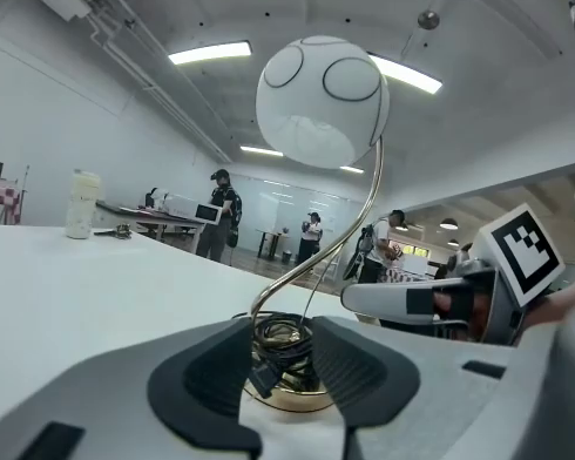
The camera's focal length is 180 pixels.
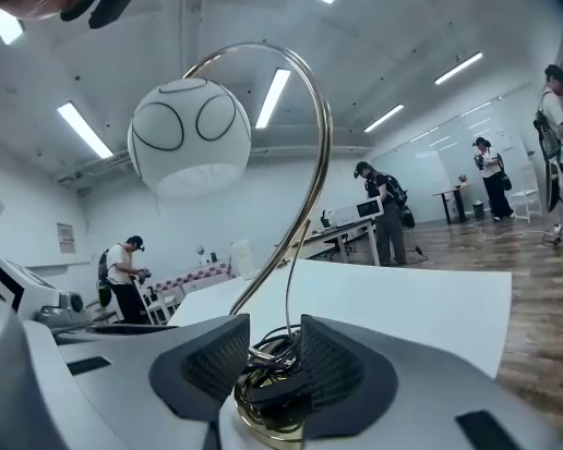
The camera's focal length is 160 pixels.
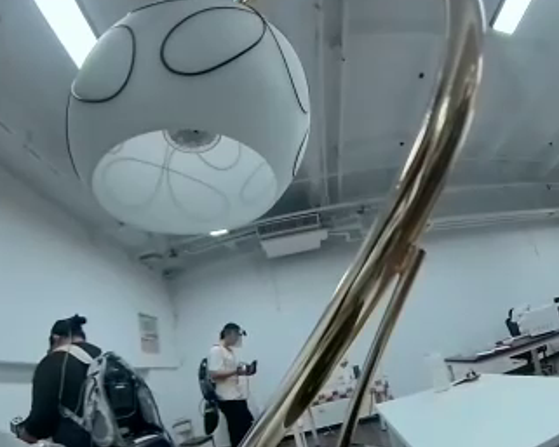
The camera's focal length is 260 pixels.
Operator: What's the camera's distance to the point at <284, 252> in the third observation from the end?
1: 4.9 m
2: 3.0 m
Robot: 1
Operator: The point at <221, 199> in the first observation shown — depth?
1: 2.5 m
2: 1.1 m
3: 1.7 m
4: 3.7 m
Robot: 1
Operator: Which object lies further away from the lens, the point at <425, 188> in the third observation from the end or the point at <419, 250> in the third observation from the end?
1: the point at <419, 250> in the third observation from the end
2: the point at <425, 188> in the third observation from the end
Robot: 1
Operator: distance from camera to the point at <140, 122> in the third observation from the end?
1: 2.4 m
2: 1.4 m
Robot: 1
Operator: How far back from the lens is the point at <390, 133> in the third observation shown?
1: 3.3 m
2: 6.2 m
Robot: 1
